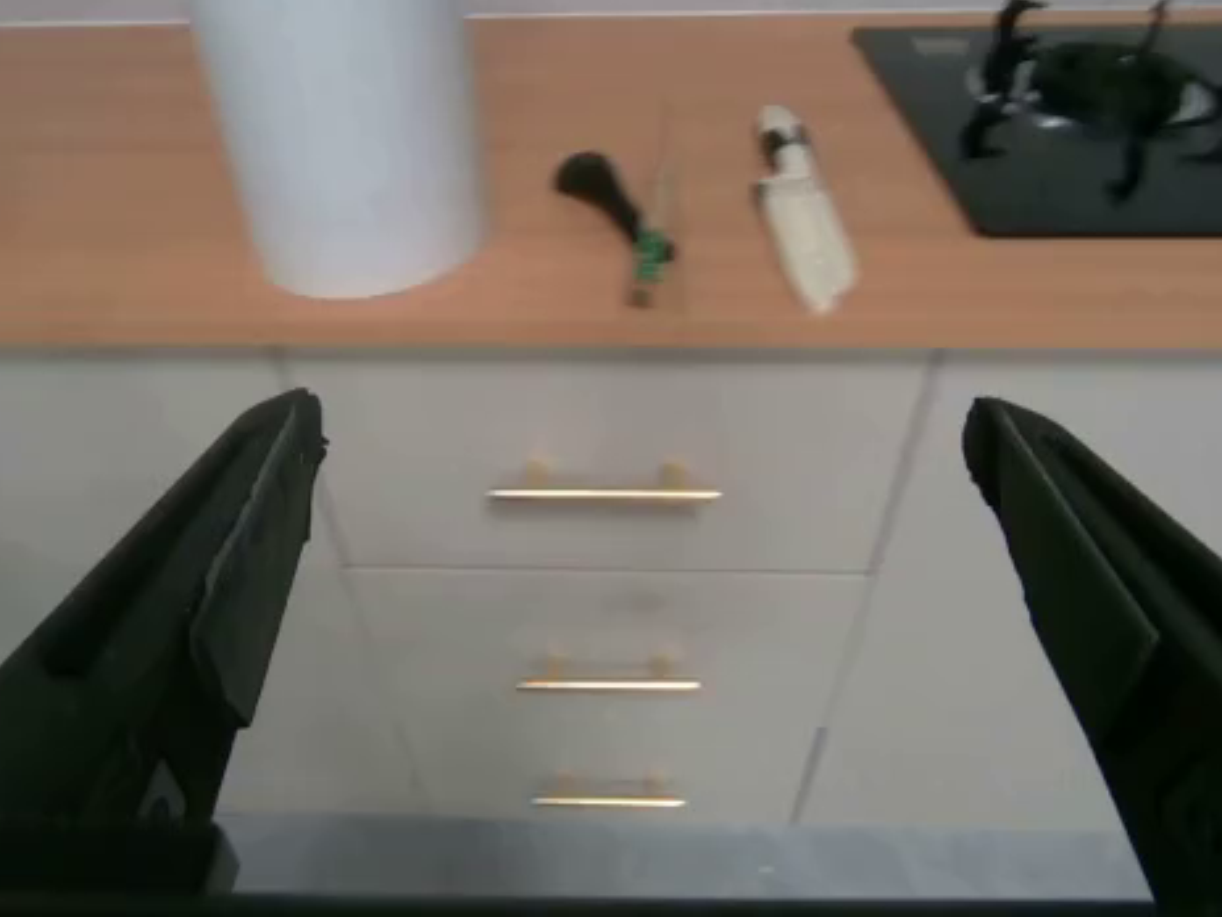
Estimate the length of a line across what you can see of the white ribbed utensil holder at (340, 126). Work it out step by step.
Real size ≈ 12.9 cm
Edges: (225, 138), (472, 113)
Apparent size = √((472 − 225)² + (138 − 113)²) = 248 px
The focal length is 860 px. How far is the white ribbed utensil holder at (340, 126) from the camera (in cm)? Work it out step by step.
Depth = focal length × real size ÷ apparent size = 860 × 12.9 ÷ 248 = 44.7 cm
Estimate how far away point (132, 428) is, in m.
0.54
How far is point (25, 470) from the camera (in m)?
0.58
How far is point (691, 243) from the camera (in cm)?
52.4
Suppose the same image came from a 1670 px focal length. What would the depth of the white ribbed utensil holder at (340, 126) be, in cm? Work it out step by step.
Depth = focal length × real size ÷ apparent size = 1670 × 12.9 ÷ 248 = 86.9 cm
